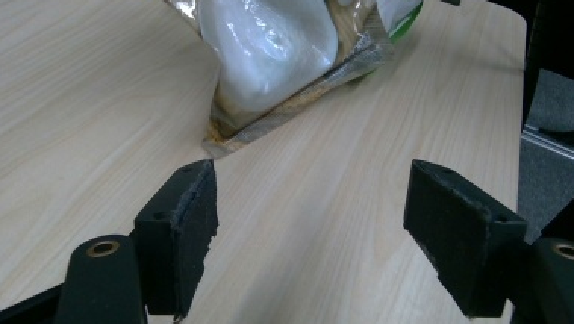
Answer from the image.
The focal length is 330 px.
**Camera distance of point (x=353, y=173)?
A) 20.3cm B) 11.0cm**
A

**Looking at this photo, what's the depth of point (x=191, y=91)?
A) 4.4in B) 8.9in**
B

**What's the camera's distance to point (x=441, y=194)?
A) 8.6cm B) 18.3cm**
A

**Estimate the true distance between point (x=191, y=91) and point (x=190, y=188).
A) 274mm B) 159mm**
B

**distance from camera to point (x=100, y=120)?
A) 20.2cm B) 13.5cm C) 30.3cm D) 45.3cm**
A

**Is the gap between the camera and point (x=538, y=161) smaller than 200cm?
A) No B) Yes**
B

